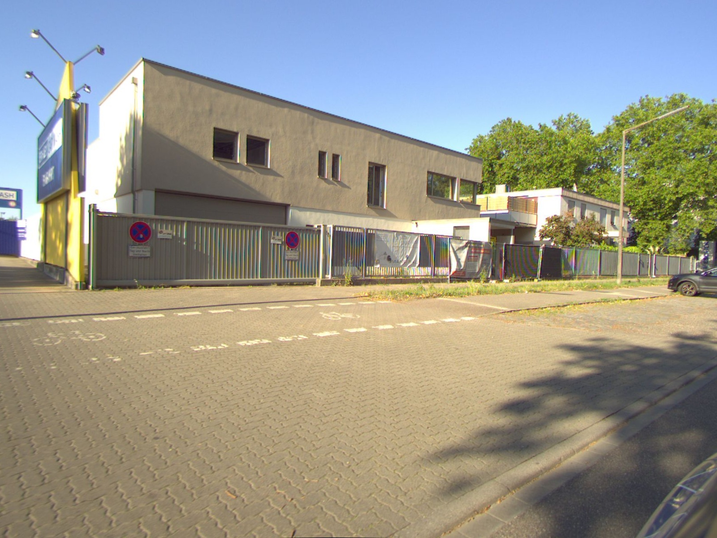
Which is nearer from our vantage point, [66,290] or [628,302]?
[66,290]

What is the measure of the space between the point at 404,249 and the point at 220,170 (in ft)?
26.8

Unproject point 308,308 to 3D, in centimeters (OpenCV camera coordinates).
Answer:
(-111, 84, 988)

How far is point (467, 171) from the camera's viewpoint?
29431 millimetres

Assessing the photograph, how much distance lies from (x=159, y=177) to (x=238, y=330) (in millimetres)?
11489

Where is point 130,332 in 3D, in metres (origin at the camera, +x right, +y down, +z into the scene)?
(-3.44, 0.93, 6.56)

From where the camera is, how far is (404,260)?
18.4m

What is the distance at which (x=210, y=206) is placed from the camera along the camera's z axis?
18.0 metres

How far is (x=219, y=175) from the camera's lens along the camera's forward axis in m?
17.9

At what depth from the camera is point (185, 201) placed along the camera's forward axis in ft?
56.7

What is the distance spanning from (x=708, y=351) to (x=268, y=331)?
24.8 feet

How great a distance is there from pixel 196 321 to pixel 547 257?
2302cm

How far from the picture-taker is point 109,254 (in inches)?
450

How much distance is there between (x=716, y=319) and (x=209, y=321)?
13.2m

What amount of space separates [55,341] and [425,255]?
1535 cm

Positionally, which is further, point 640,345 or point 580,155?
point 580,155

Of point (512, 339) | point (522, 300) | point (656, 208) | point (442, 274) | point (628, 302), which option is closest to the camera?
point (512, 339)

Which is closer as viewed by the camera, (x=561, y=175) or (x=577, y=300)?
(x=577, y=300)

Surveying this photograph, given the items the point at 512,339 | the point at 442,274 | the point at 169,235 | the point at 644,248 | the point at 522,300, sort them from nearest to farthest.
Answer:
the point at 512,339, the point at 169,235, the point at 522,300, the point at 442,274, the point at 644,248

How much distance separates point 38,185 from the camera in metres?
15.7

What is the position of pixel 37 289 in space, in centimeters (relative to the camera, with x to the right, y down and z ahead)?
(-779, 47, 1040)

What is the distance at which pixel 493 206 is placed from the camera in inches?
1511

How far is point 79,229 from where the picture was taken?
10.9 meters
